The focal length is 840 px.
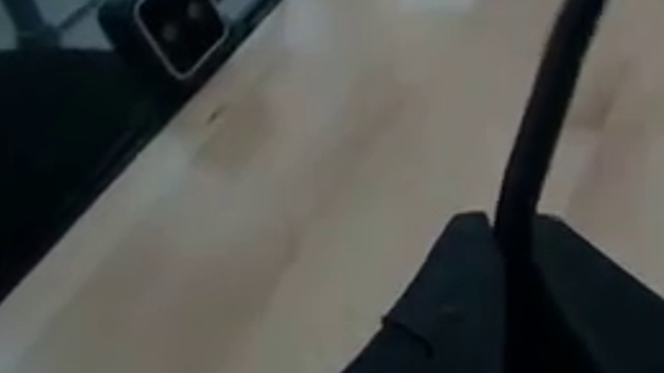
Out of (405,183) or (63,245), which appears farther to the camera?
(63,245)

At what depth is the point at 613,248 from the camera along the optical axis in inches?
9.61

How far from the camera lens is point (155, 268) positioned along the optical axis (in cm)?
31.9

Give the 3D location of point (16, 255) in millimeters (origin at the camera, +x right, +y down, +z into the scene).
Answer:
(-126, 27, 358)

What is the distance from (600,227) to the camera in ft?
0.826

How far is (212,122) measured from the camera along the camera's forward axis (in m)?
0.379

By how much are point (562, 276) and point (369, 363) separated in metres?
0.025

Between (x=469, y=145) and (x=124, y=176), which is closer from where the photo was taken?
(x=469, y=145)

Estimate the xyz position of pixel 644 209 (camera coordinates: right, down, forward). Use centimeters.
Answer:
(9.6, 0.7, 25.0)

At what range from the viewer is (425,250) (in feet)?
0.895

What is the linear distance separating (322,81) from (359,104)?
31mm

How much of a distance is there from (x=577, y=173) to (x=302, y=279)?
0.321ft

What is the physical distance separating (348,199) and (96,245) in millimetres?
106

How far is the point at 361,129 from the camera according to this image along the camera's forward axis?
334 millimetres

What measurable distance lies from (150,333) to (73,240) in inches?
2.99

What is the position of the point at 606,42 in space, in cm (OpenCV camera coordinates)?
(10.7, -5.6, 31.5)

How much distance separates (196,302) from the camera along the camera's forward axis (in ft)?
0.977

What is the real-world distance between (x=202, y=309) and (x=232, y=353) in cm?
2.6

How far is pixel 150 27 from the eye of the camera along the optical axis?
38.1 centimetres

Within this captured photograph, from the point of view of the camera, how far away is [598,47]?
0.314 meters
